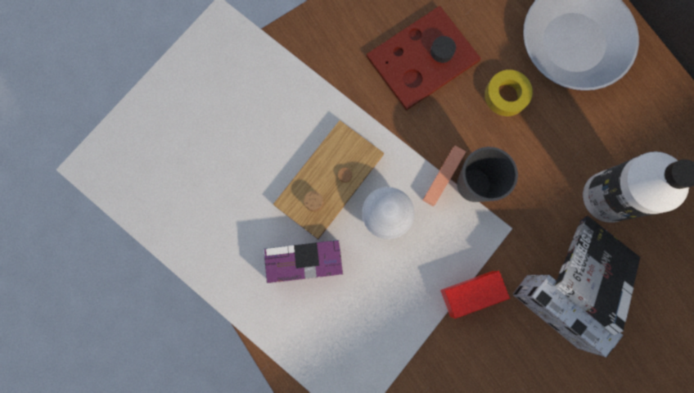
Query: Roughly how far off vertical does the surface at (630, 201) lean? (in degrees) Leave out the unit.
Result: 1
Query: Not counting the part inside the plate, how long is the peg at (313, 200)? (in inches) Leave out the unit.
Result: 0.7
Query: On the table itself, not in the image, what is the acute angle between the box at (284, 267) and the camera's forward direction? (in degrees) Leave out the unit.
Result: 83
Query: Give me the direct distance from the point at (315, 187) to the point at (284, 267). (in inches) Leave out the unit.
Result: 4.5
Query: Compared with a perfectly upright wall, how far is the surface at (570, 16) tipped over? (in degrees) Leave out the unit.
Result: 88
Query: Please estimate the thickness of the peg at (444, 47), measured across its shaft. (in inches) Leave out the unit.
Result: 1.3
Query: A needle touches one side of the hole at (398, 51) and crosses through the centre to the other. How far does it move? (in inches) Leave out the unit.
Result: 0.6
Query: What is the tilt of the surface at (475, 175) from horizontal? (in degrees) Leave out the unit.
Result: 0
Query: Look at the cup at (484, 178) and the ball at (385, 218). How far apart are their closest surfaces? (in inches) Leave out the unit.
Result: 2.6
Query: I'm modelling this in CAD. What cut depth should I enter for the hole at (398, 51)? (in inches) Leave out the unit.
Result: 0.3
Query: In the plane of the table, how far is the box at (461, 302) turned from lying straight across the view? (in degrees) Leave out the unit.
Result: 19
